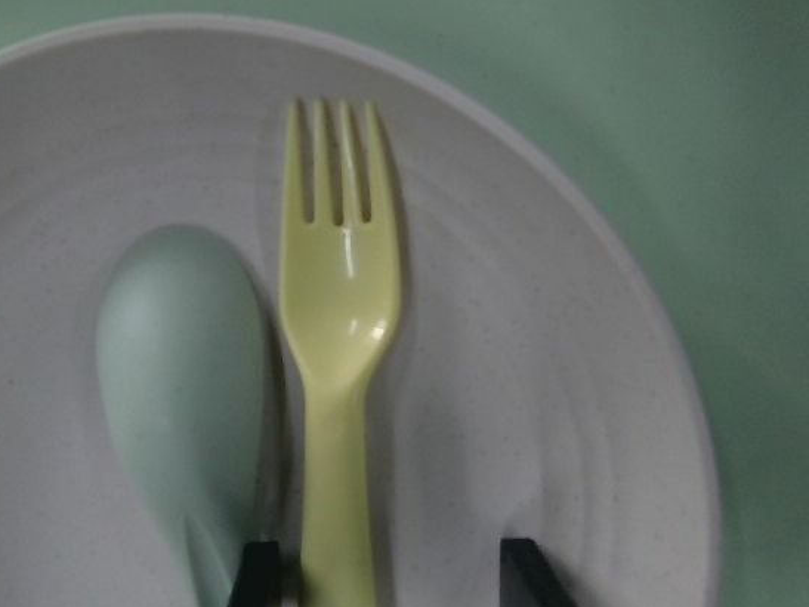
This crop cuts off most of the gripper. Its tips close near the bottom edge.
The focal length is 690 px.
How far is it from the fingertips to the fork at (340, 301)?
It measures 68 mm.
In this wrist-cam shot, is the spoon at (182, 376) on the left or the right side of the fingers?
Should be left.
